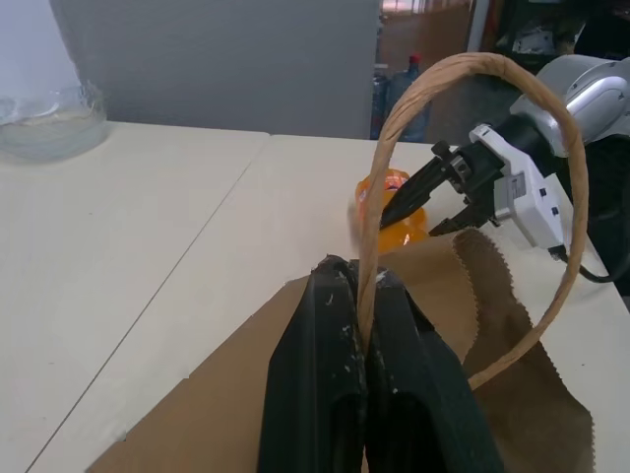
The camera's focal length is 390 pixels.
is the point at (526,177) more distant from the lens than the point at (229,259)
Return a boolean.
false
I want to know how far the point at (57,75) is from the point at (502,146). Use centimeters. Roughly is fine. Digits only.
76
Is the point at (57,75) less than 100 cm from the camera? Return a boolean.
true
Of the point at (137,351) and the point at (169,239), which sits deeper in the scene?
point at (169,239)
How far would I have to move to get from the point at (169,239) to the point at (137,351) in a straight line? Use centimeters. Roughly is fine. Digits only.
14
Is the point at (502,146) nearer than 50 cm to the camera or not? Return a boolean.
true
The point at (89,154): less than 30 cm from camera? Return a boolean.
false
dist the point at (89,154) to the point at (229,259)? Use centimeters. Roughly is fine. Digits only.
36
